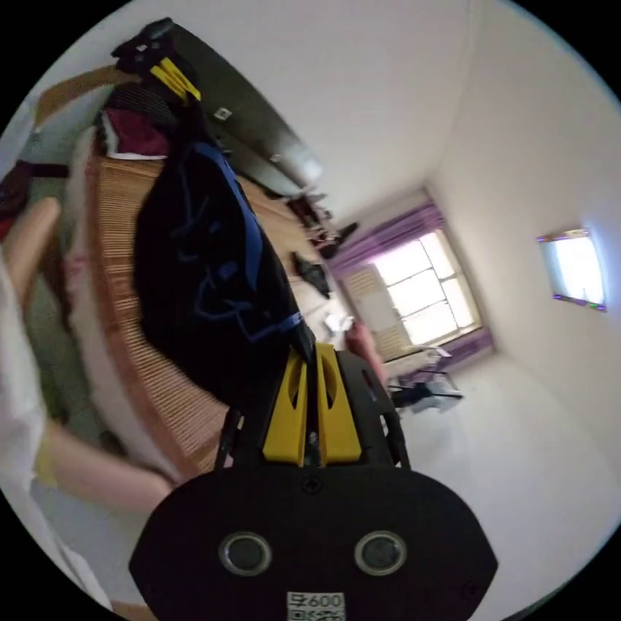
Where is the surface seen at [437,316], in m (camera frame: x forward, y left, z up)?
(4.555, -3.138, -0.121)

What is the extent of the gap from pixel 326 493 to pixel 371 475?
0.51 inches

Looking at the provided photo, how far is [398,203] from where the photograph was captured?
4469 mm

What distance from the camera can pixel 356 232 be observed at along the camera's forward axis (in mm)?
4985

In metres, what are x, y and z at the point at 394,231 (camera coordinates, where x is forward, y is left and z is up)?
(4.541, -2.019, 1.913)

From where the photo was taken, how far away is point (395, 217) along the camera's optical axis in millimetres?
4526

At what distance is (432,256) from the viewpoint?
4.495 meters

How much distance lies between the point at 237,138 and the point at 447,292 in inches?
202.95

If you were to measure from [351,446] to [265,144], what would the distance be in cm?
229.3

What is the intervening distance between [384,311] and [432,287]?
4.440 ft

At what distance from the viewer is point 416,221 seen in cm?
428.6

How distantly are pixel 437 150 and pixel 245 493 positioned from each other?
4644 mm

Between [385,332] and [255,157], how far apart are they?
15.042 ft

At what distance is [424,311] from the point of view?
4661mm

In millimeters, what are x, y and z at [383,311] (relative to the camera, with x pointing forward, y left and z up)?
(5005, -1845, -28)

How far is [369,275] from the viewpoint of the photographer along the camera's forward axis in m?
5.078

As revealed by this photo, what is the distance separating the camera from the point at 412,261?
15.316ft

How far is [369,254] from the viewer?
16.028 feet
